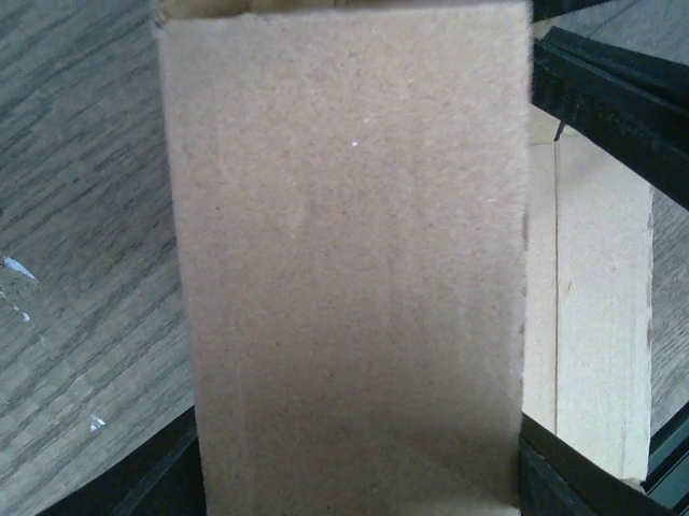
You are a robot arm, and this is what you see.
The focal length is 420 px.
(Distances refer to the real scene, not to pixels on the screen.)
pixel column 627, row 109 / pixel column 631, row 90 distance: 0.9cm
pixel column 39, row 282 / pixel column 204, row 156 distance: 12.7cm
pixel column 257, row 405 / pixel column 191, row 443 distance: 1.3cm
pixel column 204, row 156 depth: 6.1cm
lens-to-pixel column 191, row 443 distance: 6.8cm
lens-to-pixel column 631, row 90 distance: 9.0cm
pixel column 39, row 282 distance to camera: 14.9cm
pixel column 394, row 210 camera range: 6.3cm
